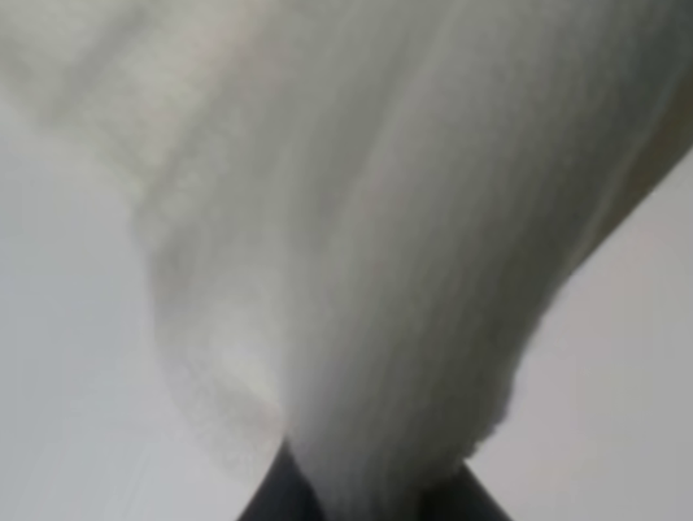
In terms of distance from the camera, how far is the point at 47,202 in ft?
0.88

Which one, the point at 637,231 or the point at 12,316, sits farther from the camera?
the point at 12,316

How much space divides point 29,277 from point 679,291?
8.43 inches

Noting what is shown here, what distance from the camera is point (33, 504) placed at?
0.32m

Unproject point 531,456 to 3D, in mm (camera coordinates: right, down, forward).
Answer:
(58, 61, 251)

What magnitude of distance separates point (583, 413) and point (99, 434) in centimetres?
17.4

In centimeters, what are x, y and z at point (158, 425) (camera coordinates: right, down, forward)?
(-6.8, 6.0, 28.7)

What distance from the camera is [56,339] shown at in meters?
0.29

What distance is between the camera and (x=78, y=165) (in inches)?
10.22

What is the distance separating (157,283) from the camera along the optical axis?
0.872 ft

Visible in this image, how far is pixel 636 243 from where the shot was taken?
22.2 centimetres

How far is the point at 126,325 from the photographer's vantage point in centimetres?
27.7

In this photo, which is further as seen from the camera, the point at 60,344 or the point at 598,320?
the point at 60,344

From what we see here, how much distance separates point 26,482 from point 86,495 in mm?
27

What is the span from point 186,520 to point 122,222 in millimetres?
116

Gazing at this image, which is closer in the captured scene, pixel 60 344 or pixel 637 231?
pixel 637 231

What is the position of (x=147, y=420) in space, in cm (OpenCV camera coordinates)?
(-7.3, 5.8, 28.8)

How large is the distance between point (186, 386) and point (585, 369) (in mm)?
133

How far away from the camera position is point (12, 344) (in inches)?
11.58

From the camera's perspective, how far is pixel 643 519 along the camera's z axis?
24.7cm
